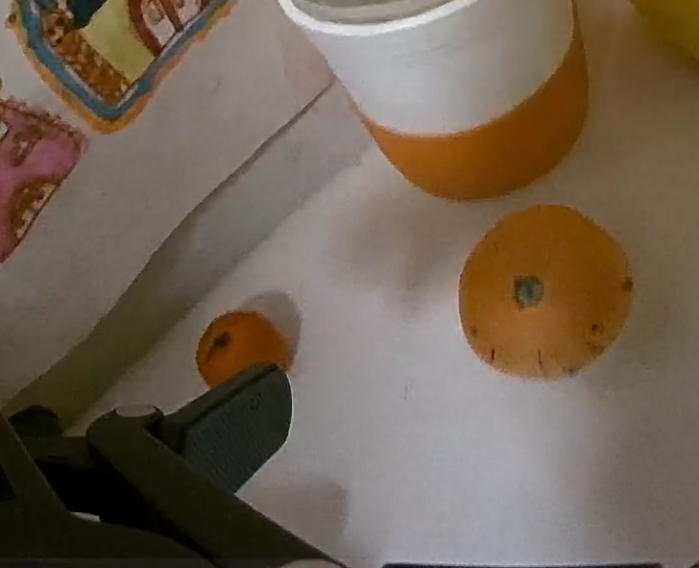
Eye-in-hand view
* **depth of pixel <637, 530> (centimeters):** 17.1
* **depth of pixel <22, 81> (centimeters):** 17.8
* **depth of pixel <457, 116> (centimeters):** 19.8
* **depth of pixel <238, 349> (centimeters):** 22.6
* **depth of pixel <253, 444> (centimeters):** 11.9
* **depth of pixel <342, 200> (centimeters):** 26.5
